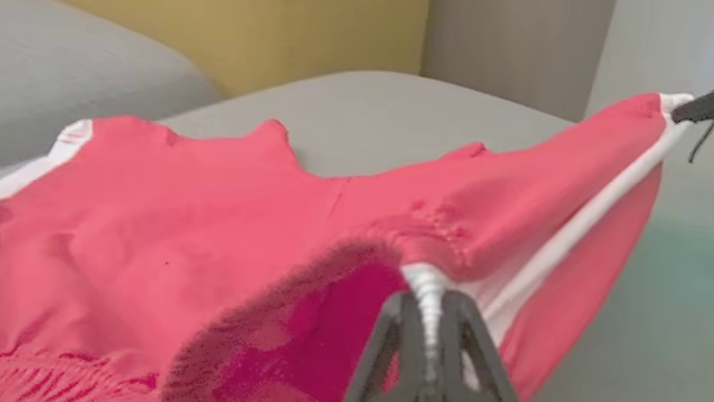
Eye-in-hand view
Tell me the distance between the camera and the spot at (x=8, y=311).
[A] 6 cm
[B] 23 cm
[C] 12 cm
[D] 44 cm
Answer: [B] 23 cm
Let me know the depth of the spot at (x=123, y=201).
[A] 34 cm
[B] 24 cm
Answer: [A] 34 cm
Looking at this photo, what's the depth of the spot at (x=575, y=384)?
[A] 49 cm
[B] 26 cm
[C] 14 cm
Answer: [B] 26 cm
How far away does the spot at (x=206, y=188) sit from the point where this was shot?
[A] 36 cm
[B] 101 cm
[C] 50 cm
[D] 71 cm
Answer: [A] 36 cm
Of the two, the spot at (x=712, y=308) and the spot at (x=60, y=13), which is closest to the camera?
[A] the spot at (x=712, y=308)
[B] the spot at (x=60, y=13)
Answer: [A] the spot at (x=712, y=308)
I'd like the distance from the camera to the spot at (x=267, y=393).
[A] 9 cm
[B] 18 cm
Answer: [B] 18 cm
From the spot at (x=575, y=384), how far is the spot at (x=267, y=393)?
[A] 15 cm
[B] 28 cm
[C] 53 cm
[D] 100 cm
Answer: [A] 15 cm
